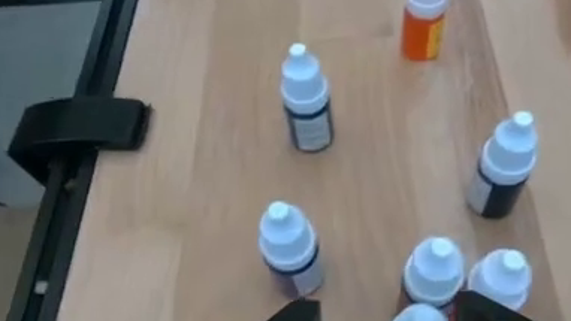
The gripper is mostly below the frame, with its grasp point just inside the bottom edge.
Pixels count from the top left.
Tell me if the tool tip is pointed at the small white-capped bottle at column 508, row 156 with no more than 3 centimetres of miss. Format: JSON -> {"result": false}
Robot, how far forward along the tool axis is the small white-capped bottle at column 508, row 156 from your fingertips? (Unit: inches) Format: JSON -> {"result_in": 2.4}
